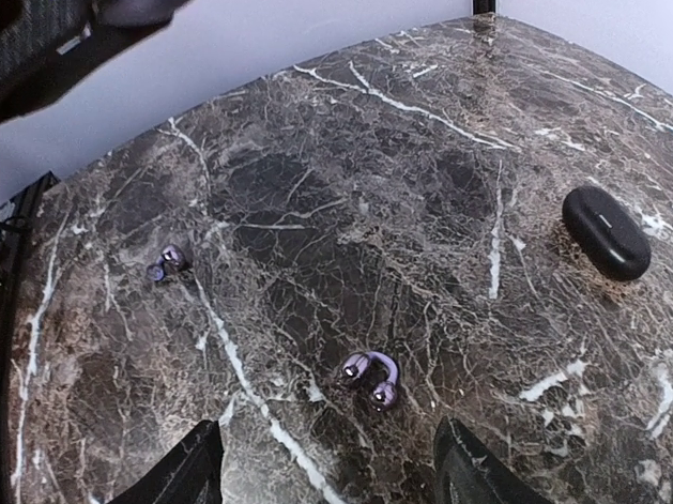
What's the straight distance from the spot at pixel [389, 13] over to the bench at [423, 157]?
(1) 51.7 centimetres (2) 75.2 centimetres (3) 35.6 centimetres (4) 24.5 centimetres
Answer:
3
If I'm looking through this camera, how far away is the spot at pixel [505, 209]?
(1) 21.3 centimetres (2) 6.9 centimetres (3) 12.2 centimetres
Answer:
1
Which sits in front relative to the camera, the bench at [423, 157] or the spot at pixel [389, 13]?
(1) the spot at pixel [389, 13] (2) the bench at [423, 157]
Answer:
2
